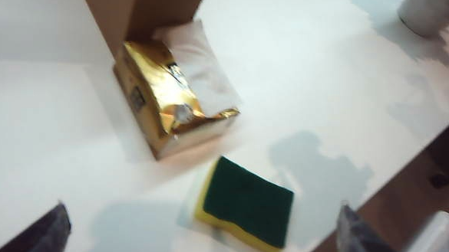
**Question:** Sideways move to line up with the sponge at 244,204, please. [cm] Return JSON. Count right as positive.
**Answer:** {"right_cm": 1.6}

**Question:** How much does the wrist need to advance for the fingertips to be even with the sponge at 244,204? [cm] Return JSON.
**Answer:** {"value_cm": 20.3}

